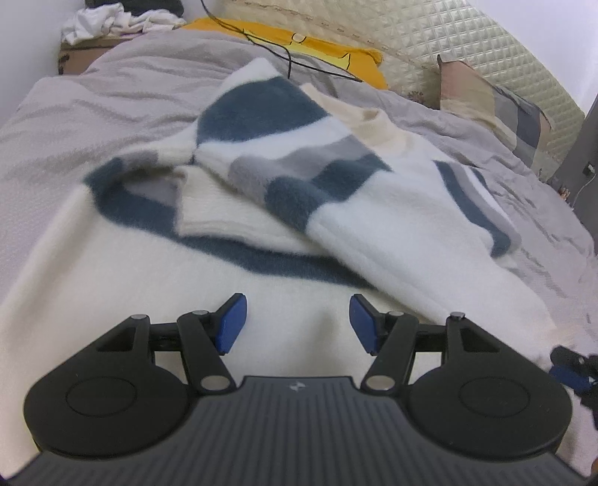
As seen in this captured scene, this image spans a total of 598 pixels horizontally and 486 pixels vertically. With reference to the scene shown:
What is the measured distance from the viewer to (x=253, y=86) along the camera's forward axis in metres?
0.29

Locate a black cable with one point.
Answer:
[283,49]

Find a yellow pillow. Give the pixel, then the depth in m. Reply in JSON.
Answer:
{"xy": [321, 52], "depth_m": 0.687}

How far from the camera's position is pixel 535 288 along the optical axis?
12.59 inches

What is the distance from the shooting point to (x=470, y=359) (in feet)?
0.20

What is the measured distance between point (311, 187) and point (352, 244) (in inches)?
2.10

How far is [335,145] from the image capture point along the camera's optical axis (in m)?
0.28

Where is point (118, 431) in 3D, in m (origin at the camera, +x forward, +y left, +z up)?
(0.037, 0.037, -0.040)

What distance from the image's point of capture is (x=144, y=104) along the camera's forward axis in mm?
307

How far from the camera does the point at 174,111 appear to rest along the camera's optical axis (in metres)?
0.31

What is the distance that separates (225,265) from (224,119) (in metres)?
0.16

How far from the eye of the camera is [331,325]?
17.8cm

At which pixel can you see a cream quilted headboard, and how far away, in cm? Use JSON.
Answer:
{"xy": [467, 45], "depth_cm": 74.9}

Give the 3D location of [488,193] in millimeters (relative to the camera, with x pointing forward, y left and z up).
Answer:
(360, -292, 67)

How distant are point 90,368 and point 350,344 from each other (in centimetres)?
15.3

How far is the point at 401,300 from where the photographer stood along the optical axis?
202 millimetres

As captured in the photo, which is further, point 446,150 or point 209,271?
point 446,150

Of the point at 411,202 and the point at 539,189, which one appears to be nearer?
the point at 411,202

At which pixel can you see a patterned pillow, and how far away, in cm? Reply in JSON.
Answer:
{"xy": [493, 100], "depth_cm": 77.2}

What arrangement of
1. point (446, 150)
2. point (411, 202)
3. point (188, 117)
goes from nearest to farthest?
1. point (411, 202)
2. point (188, 117)
3. point (446, 150)

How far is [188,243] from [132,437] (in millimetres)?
153
